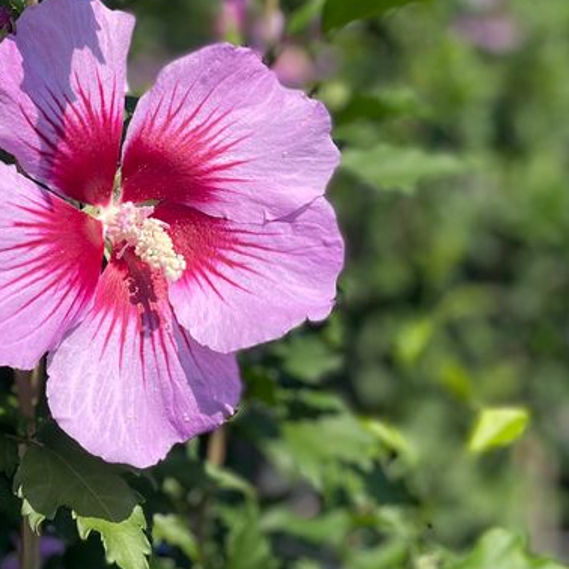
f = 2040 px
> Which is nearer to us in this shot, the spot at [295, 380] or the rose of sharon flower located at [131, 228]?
the rose of sharon flower located at [131, 228]
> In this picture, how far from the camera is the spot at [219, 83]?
49.8 centimetres
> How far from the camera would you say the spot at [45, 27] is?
48.5 centimetres
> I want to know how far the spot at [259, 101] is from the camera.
49.7 centimetres
